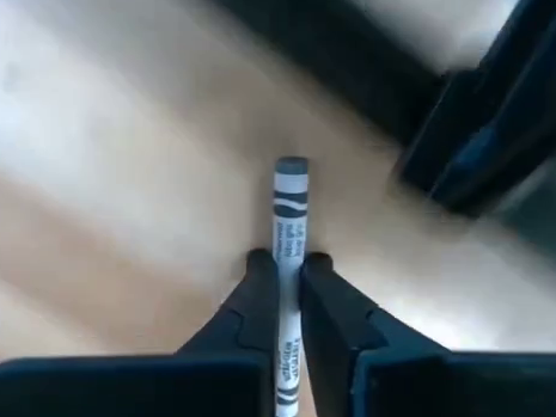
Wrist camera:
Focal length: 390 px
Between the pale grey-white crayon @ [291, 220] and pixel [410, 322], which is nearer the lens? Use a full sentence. For pixel [410, 322] versus the pale grey-white crayon @ [291, 220], closer to the camera is the pale grey-white crayon @ [291, 220].
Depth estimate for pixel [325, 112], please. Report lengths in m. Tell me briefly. The depth of pixel [325, 112] is 0.089 meters.
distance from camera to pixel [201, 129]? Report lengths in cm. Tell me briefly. The distance between the lens and pixel [201, 129] is 9.1 centimeters.
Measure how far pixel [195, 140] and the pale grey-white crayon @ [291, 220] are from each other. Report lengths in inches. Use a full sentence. The straight-line distance between pixel [195, 140] and the pale grey-white crayon @ [291, 220] is 1.2 inches.
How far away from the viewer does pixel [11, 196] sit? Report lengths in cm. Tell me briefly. The range from the camera to pixel [11, 196] is 9.7 centimeters.
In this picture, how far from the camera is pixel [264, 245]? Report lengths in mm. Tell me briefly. The camera is separated from pixel [264, 245] by 103 millimeters.
